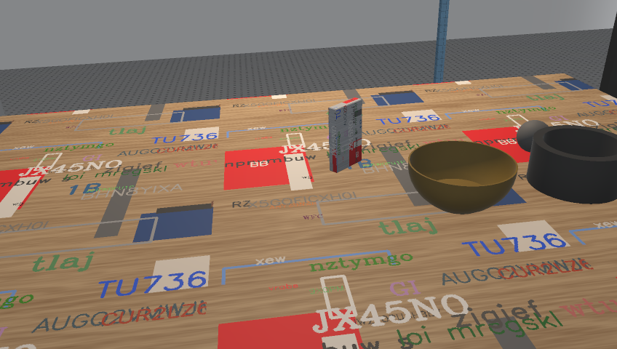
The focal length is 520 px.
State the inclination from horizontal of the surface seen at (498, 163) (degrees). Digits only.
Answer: 77
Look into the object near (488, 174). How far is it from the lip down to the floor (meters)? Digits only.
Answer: 0.038
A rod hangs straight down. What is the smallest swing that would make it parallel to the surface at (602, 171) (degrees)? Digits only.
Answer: 0
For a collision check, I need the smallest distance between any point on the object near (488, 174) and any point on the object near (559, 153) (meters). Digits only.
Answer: 0.039
